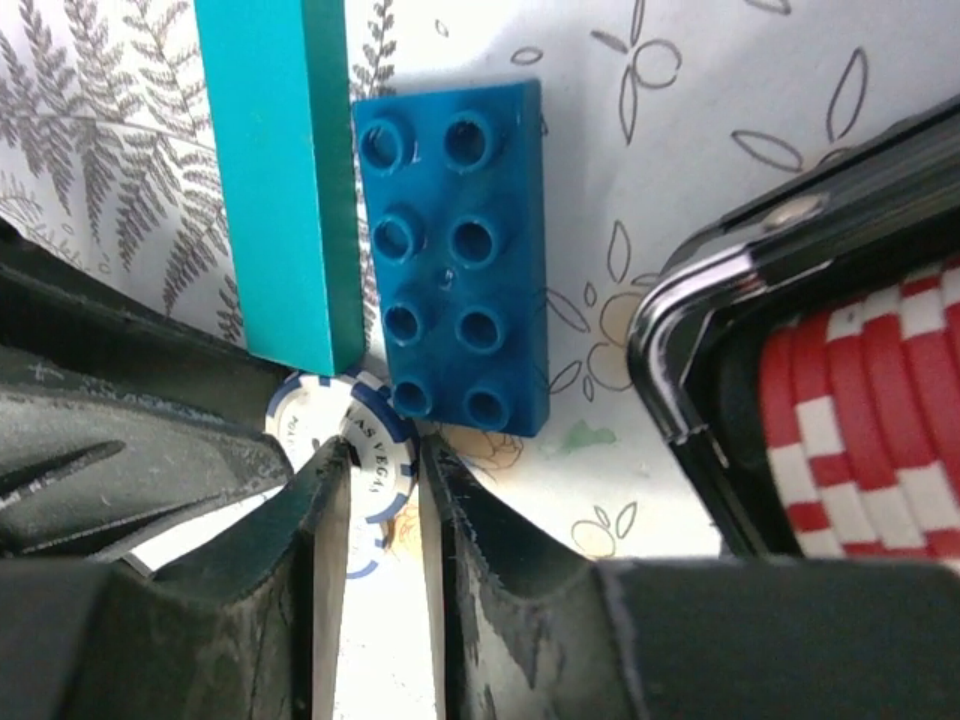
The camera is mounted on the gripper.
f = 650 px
The range from the camera to the blue toy brick at (x=446, y=143) is 10.6 centimeters.
The real-world length of the blue toy brick at (x=446, y=143) comes to approximately 6.1 centimeters.
In reality, the blue toy brick at (x=446, y=143) is 3.1 centimeters wide.
A string stretched from the blue toy brick at (x=446, y=143) to the blue-white poker chip at (x=323, y=405) would measure 6.6 centimeters.
